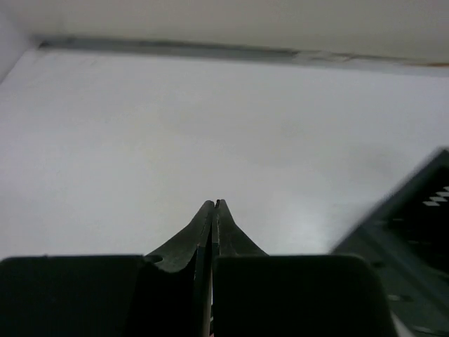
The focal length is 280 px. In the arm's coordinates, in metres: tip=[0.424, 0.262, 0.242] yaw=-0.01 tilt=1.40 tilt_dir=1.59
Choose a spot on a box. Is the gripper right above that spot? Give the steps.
Box: pixel (414, 225)
Spot straight below the gripper: (255, 272)
Error right in the image ~ 0.133 m
Error up in the image ~ 0.008 m
Image right, in the arm's axes = (cos(yaw), sin(yaw)) = (cos(-0.01), sin(-0.01)) = (1.000, -0.010)
Image up, in the arm's axes = (-sin(yaw), cos(yaw)) = (0.010, 1.000)
Move = error right * image right + error up * image up = 0.133 * (1.000, -0.010) + 0.008 * (0.010, 1.000) = (0.133, 0.007) m
Goal = tip + move = (0.424, 0.262) + (0.133, 0.007) = (0.557, 0.269) m
Distance to move = sqrt(0.133**2 + 0.007**2) = 0.133 m
Lined up (within 0.02 m)? 0.133 >= 0.02, so no
